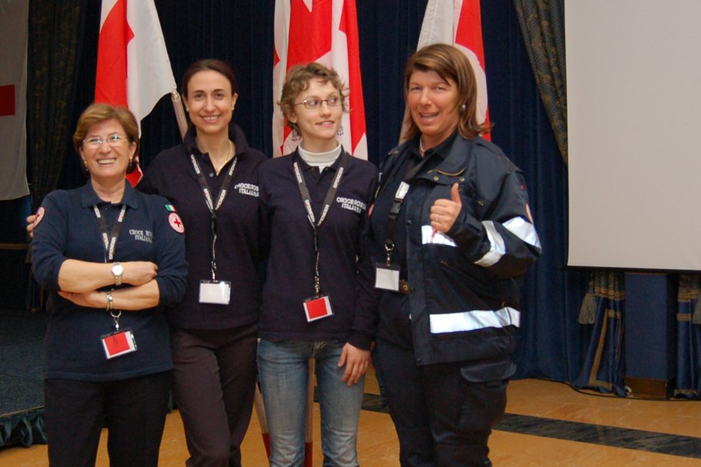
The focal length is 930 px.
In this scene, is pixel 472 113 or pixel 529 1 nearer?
pixel 472 113

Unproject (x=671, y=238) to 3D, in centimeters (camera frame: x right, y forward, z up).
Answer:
(159, 474, -3)

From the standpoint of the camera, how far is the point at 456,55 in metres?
2.38

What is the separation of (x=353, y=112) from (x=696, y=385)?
8.25ft

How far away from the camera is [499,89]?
545 centimetres

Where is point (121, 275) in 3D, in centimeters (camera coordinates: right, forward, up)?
(-57, 230, -10)

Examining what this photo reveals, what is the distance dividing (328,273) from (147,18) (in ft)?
5.50

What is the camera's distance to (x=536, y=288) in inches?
211

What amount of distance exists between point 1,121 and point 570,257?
5.75m

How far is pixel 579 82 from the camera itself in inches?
196

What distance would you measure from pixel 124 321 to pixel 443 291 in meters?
0.81

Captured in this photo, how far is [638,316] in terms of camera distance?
4887mm

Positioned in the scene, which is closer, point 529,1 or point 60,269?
point 60,269

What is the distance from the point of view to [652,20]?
15.5ft

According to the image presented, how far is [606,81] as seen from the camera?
4.89 meters

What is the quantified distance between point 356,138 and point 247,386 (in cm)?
130

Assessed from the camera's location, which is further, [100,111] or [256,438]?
[256,438]

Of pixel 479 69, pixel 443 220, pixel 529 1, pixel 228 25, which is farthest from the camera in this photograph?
pixel 228 25

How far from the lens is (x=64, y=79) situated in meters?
7.82

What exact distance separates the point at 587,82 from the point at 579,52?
6.5 inches

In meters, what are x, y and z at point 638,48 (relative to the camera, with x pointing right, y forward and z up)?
(1.44, 4.77, 0.93)

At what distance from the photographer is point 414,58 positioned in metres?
2.41

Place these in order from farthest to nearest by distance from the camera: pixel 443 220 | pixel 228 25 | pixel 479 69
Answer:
pixel 228 25 → pixel 479 69 → pixel 443 220
